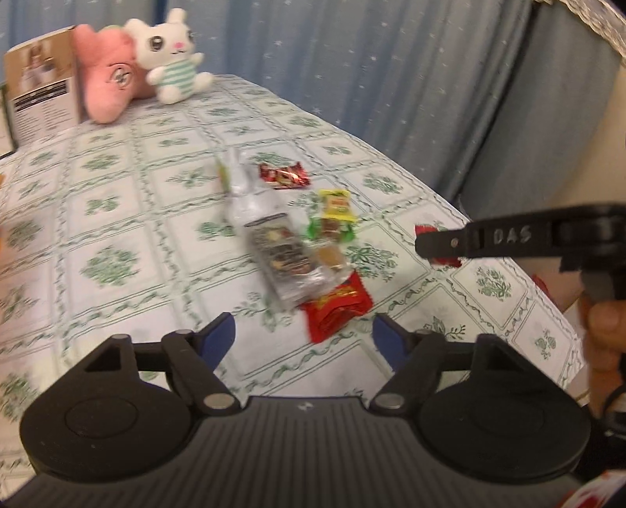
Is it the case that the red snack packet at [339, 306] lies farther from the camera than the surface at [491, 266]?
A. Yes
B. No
B
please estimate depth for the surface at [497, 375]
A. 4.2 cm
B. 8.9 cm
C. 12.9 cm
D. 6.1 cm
D
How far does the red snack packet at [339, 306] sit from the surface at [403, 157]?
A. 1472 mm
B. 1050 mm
B
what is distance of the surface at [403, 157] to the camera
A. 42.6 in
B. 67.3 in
A
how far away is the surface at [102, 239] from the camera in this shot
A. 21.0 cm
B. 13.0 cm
A
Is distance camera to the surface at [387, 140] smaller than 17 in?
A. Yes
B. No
B
